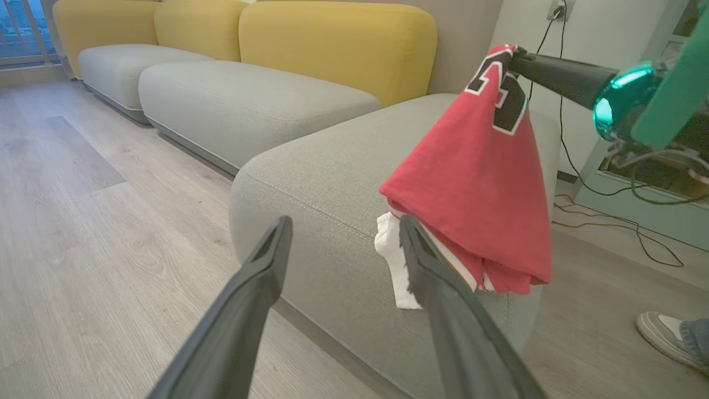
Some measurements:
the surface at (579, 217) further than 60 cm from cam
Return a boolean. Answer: True
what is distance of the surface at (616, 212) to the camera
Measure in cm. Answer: 117.5
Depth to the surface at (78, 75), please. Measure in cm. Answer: 207.5
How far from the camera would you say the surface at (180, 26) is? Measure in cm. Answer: 198.4
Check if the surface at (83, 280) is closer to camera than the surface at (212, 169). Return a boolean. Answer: True
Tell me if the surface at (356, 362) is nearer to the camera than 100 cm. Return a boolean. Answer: True
